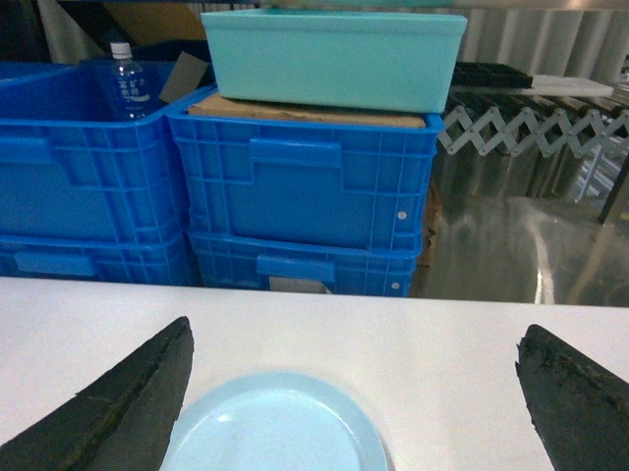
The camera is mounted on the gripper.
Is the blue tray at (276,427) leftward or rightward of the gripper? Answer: left
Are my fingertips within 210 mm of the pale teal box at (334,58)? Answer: Nope
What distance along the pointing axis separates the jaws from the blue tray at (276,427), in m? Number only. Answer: 0.14
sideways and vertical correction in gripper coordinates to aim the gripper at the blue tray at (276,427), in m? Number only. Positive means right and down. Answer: -0.05, 0.24
